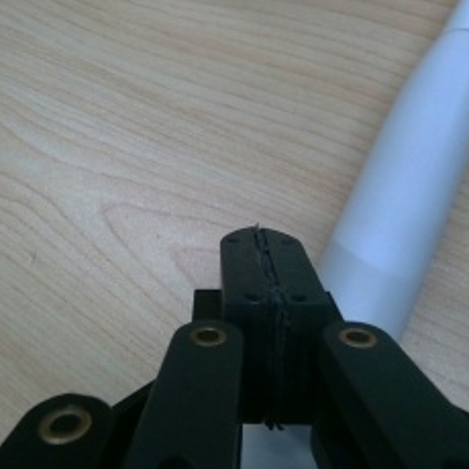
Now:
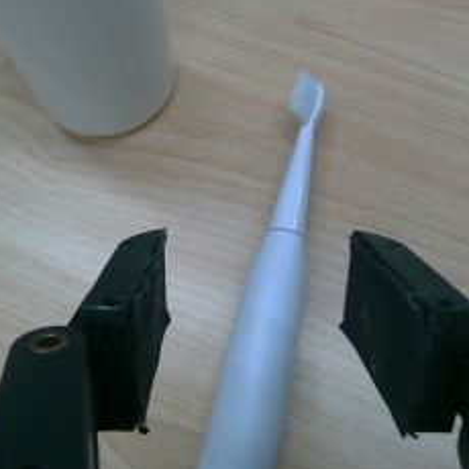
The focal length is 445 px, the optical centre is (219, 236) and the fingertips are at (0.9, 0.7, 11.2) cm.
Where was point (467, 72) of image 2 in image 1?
out of view
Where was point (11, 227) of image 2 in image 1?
[74, 36]
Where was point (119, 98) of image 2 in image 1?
out of view
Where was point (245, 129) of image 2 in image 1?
out of view
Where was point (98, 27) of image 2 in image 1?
out of view
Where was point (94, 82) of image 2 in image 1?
out of view
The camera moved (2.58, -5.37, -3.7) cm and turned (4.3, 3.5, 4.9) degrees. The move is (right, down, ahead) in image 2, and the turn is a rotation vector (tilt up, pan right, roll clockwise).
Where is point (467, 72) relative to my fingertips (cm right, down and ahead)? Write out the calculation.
In image 1: out of view, so can't triangulate
Estimated depth: about 22.0 cm
Right of the camera: about 12.4 cm
Down from the camera: about -8.2 cm
From the fingertips = (right, down, depth) - fingertips = (12.4, -8.2, 22.0) - (0.9, 0.7, 11.2) = (11.5, -8.9, 10.8) cm
Would the fingertips close on that exact spot? no
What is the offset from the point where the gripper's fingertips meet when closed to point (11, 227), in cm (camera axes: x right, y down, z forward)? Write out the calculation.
In image 1: (74, 36)
Lens distortion: small
Corrected for the turn = (74, 36) rotated by (-4.3, -3.5, -4.9) degrees = (33, 85)
Shift in y = 85 - 227 = -142 px
Pixels from centre = 85 - 236 = -151 px
Depth = (focal length * move down - pixels from centre * move ahead) / shift = (445 * (-5.37) - (-151) * (-3.7)) / (-142) = (-2389.65 - 558.7) / (-142) = -2948.35 / (-142) = 20.8 cm
Right of the camera = (x - centre x) * depth / focal length = (11 - 219) * 20.8 / 445 = -9.7 cm
Down from the camera = (y - centre y) * depth / focal length = (227 - 236) * 20.8 / 445 = -0.4 cm
From the fingertips = (right, down, depth) - fingertips = (-9.7, -0.4, 20.8) - (0.9, 0.7, 11.2) = (-10.6, -1.1, 9.6) cm
Would the fingertips close on that exact spot? no
